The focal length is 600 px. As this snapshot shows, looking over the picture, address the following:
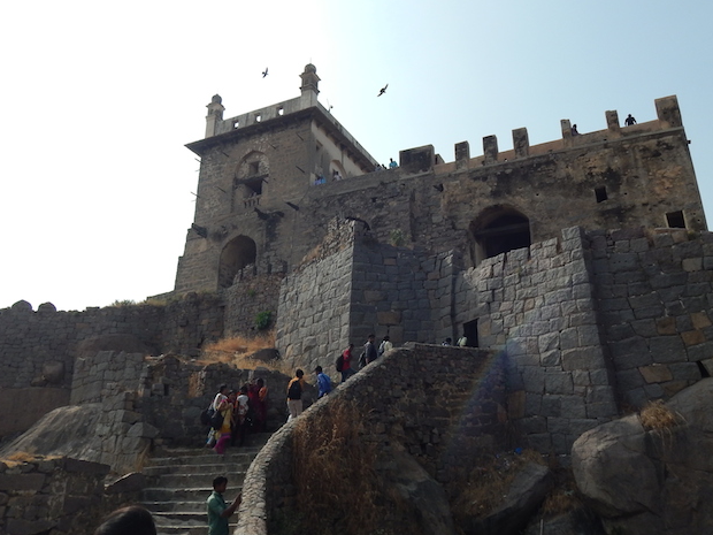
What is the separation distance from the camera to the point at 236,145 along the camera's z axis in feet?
101

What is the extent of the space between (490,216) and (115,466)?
15709mm

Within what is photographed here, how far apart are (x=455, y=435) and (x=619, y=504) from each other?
2.83 m

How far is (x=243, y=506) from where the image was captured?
7.25m

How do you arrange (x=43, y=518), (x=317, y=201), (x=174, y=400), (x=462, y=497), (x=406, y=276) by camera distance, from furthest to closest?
(x=317, y=201), (x=406, y=276), (x=174, y=400), (x=462, y=497), (x=43, y=518)

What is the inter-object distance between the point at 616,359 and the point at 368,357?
4887 millimetres

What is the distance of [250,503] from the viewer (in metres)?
7.27

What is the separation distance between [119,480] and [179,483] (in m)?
0.99

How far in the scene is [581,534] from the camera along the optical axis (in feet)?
30.0

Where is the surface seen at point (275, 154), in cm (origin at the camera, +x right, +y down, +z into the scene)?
(-393, -549, 2915)

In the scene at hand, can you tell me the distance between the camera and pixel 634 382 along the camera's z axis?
10676mm

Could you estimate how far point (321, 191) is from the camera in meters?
26.6

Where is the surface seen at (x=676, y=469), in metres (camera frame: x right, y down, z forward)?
(4.81, 3.03, 9.08)

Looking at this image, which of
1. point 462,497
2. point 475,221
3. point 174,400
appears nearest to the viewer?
point 462,497

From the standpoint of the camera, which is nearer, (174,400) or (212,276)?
(174,400)

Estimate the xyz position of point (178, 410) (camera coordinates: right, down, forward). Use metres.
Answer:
(-3.57, 2.86, 12.37)

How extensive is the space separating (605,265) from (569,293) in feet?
3.07

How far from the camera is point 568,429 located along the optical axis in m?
10.7

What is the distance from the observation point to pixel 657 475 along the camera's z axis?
9095mm

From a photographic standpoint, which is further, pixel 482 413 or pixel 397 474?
pixel 482 413

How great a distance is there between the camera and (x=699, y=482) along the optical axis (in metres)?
8.90

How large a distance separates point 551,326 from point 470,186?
11.9 metres
